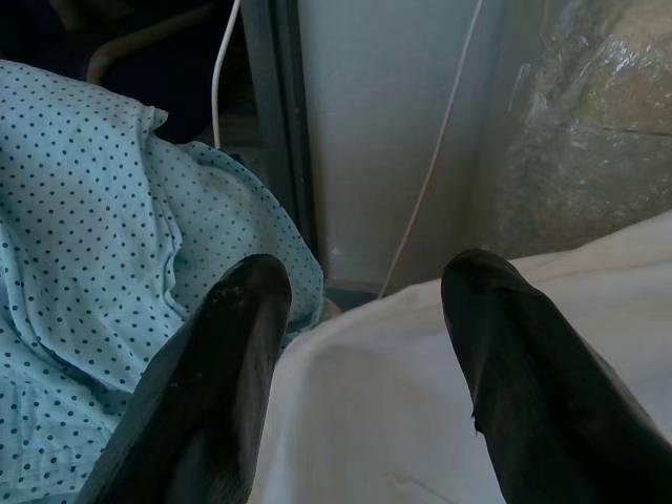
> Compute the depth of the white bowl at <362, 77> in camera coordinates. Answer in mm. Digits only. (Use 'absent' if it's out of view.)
absent
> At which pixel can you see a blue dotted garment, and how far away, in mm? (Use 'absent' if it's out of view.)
<84, 240>, 197 millimeters
